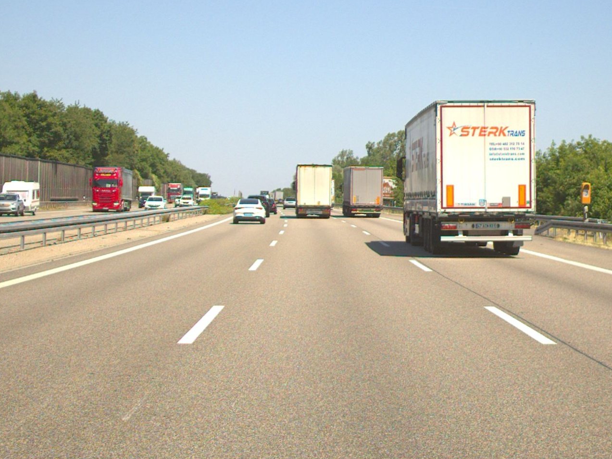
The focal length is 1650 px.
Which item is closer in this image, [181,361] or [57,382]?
[57,382]

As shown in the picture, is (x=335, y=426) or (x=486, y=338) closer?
(x=335, y=426)

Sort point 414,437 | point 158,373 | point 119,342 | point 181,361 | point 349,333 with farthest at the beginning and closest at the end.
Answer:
point 349,333 > point 119,342 > point 181,361 > point 158,373 > point 414,437

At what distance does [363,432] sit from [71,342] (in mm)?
7132

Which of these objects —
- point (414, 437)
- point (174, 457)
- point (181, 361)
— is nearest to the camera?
point (174, 457)

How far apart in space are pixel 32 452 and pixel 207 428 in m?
1.42

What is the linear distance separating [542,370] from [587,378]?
0.70m

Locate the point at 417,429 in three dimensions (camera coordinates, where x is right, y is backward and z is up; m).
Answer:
(0.73, -10.85, -1.31)

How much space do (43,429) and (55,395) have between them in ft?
5.69

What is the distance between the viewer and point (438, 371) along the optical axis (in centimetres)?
1427

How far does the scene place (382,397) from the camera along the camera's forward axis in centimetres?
1240

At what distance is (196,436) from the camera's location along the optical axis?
1046 centimetres

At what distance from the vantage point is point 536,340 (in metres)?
17.6

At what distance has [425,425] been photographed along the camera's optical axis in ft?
35.6

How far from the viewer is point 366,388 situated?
1304 centimetres

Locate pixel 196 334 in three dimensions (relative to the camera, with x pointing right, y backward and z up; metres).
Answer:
(-1.17, -17.64, -1.12)

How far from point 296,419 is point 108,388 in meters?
2.29

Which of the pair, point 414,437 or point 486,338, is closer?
point 414,437

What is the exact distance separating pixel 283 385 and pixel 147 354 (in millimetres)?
2876

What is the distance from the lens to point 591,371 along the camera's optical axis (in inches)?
565

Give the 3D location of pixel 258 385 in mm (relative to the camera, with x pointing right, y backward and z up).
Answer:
(-378, -13171, -1238)

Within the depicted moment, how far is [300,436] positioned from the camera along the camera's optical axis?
10.5 meters

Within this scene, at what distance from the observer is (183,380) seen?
44.7 feet
